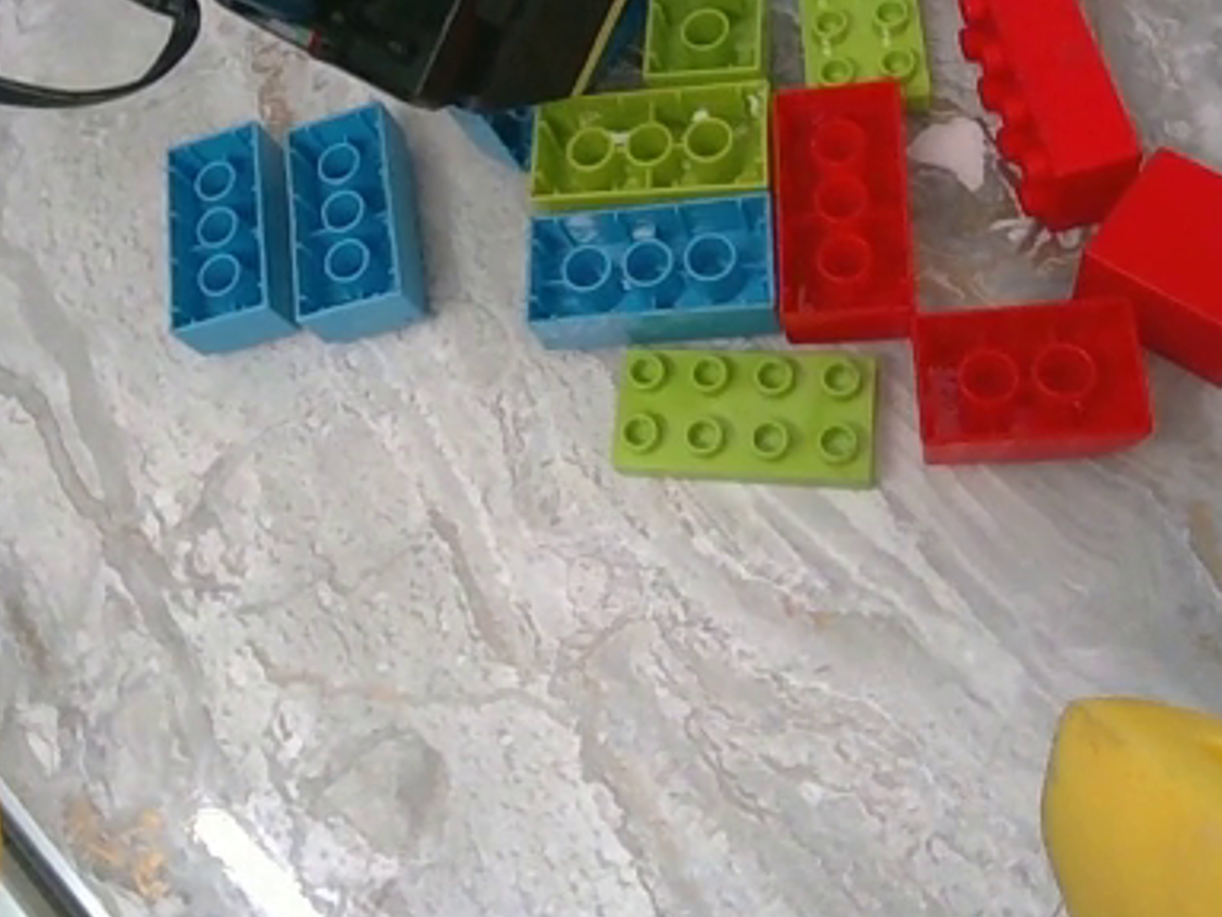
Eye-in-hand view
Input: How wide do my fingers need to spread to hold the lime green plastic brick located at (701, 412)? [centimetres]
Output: 3.2 centimetres
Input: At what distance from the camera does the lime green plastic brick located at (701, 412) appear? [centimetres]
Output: 31.2 centimetres
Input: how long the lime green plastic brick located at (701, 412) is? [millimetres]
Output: 62 millimetres
